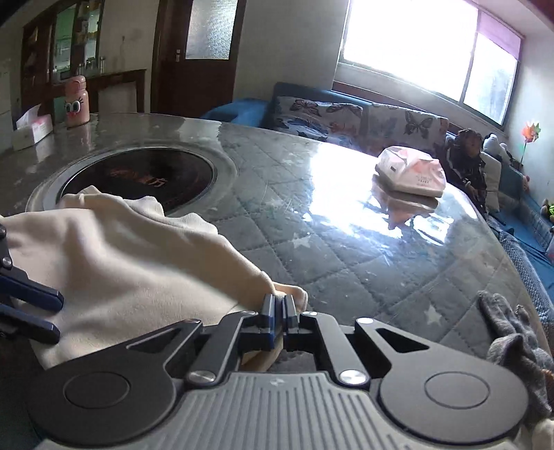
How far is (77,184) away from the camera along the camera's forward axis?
279mm

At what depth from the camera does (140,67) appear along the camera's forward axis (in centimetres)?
176.9

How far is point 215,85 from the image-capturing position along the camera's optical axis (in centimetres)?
196.5

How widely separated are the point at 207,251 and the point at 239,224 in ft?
0.298

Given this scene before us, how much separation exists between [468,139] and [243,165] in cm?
178.2

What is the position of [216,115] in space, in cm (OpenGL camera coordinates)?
(-31.6, 64.7, -119.7)

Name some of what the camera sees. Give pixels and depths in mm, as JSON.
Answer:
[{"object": "black round hob", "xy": [139, 174], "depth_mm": 320}]

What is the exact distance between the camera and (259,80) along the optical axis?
1729mm

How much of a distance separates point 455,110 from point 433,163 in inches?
97.62

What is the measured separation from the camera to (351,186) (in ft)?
1.226

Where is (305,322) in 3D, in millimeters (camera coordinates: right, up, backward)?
(11, -34, -100)

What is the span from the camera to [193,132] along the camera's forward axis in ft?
1.593

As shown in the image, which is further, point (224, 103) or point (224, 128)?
point (224, 103)

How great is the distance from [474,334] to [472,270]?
0.364 ft

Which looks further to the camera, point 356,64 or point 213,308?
point 356,64

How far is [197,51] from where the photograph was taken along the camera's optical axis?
74.90 inches

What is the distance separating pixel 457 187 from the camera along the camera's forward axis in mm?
1289

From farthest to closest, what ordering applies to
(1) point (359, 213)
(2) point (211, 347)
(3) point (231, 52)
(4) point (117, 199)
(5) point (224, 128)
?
(3) point (231, 52)
(5) point (224, 128)
(1) point (359, 213)
(4) point (117, 199)
(2) point (211, 347)
